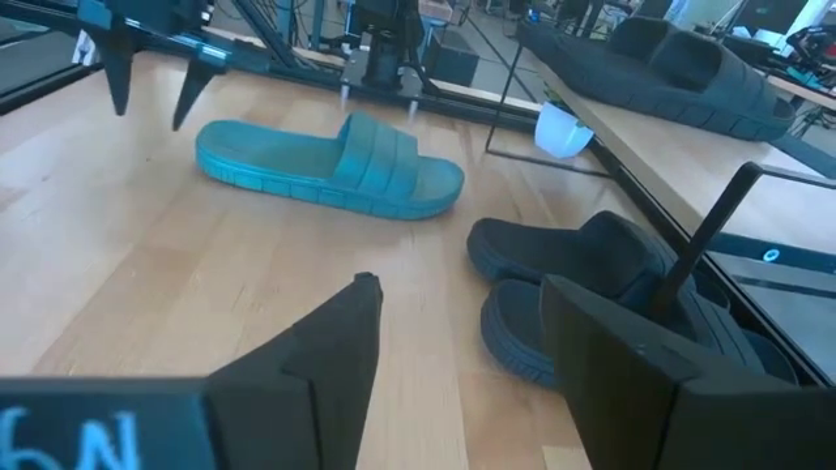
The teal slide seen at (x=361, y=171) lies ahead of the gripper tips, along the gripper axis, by 28.9 centimetres.
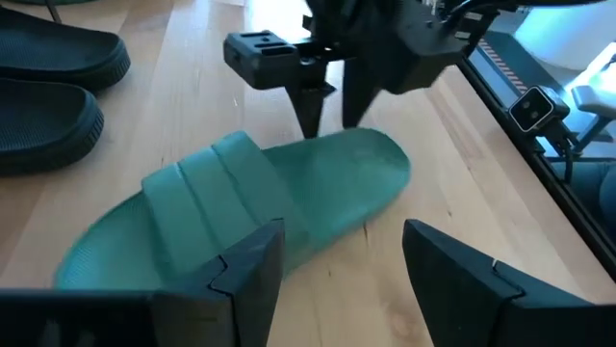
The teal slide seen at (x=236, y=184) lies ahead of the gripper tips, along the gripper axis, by 9.1 centimetres.
